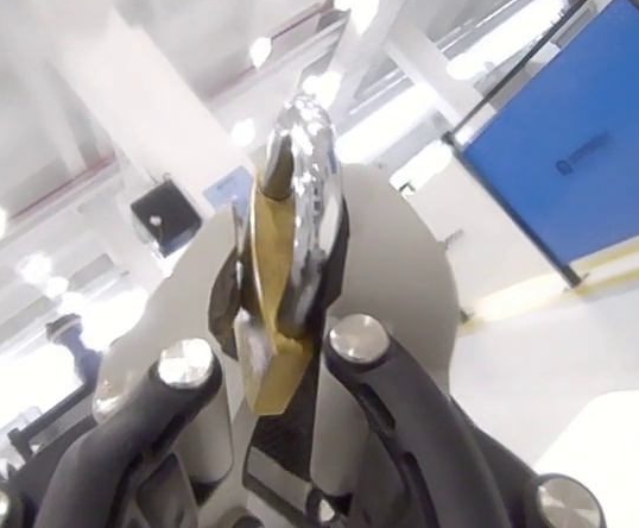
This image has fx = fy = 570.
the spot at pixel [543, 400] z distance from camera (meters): 2.59
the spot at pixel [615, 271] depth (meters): 3.13
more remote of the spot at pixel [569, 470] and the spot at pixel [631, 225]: spot at pixel [631, 225]
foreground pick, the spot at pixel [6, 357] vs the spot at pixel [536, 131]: spot at pixel [536, 131]
